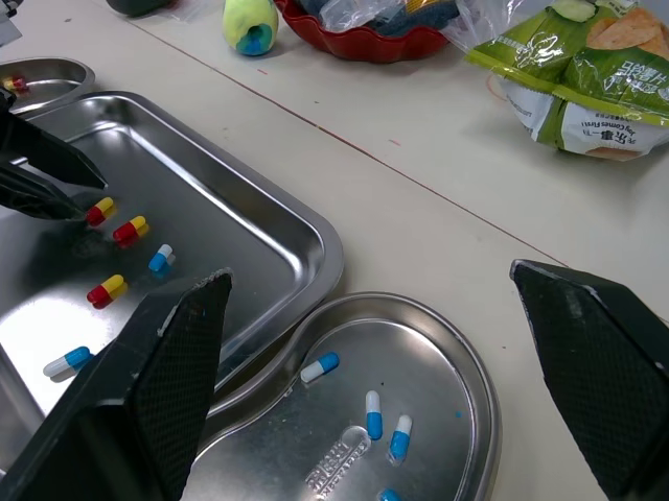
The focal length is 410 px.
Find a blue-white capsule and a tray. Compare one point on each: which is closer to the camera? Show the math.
Blue-white capsule: pixel (402, 432), depth ≈ 19.3 cm
Tray: pixel (400, 350), depth ≈ 22.0 cm
Compare the depths: 19.3 < 22.0
Answer: blue-white capsule
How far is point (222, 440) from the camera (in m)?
0.189
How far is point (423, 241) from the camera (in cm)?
27.8
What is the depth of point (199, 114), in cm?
38.1
